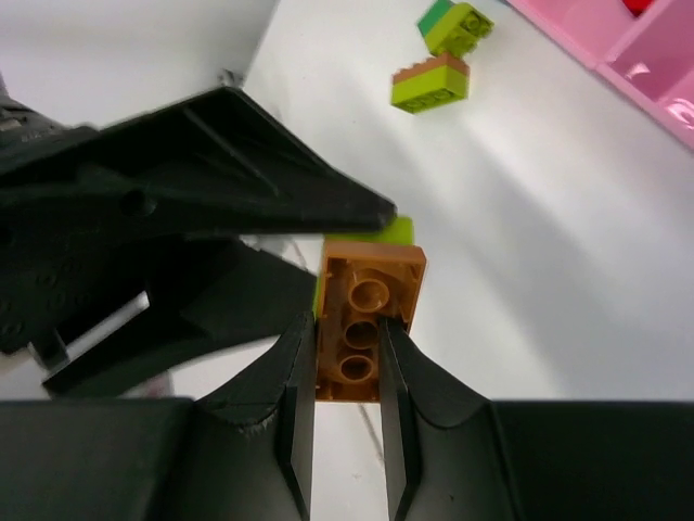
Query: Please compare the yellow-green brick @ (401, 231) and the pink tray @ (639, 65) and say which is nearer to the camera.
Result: the yellow-green brick
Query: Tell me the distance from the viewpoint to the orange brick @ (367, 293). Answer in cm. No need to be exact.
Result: about 13 cm
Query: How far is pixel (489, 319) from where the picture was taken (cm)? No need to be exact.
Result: about 34 cm
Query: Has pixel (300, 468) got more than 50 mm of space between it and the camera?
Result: yes
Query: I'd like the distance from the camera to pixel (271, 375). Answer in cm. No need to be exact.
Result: about 9 cm
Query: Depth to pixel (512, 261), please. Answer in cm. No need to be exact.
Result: about 32 cm
